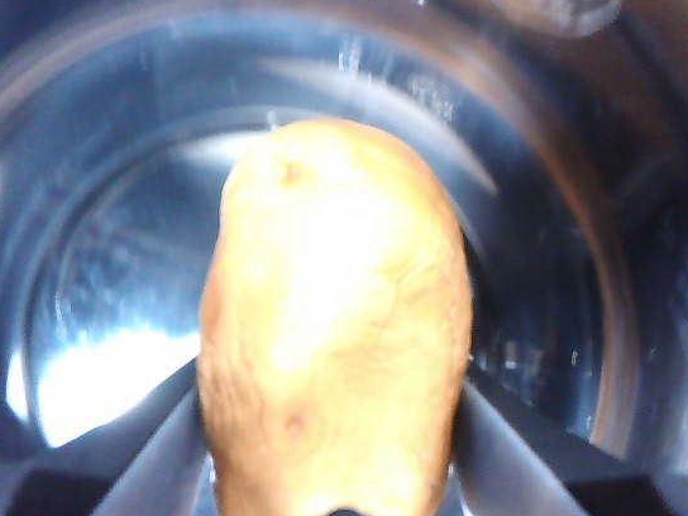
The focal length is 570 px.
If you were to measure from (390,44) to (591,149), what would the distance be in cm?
5.7

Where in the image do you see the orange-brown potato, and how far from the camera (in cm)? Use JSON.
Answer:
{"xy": [333, 330], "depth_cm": 8.6}

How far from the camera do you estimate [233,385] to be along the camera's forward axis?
8.9 centimetres

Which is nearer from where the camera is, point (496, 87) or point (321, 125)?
point (321, 125)

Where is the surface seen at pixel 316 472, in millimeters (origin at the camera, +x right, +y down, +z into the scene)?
(-4, 32, 86)

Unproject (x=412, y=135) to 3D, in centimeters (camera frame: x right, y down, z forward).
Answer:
(2.0, -3.5, 16.3)

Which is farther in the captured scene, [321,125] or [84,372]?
[84,372]

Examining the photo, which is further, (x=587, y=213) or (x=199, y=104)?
(x=199, y=104)

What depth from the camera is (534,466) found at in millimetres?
88

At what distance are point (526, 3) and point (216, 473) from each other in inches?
4.56

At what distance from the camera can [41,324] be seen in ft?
0.564

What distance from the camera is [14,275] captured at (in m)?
0.165

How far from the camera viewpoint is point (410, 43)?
14.8cm

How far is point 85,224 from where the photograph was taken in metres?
0.173

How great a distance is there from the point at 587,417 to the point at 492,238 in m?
0.054

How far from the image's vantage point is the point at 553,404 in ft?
0.521

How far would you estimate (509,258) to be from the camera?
16.5cm
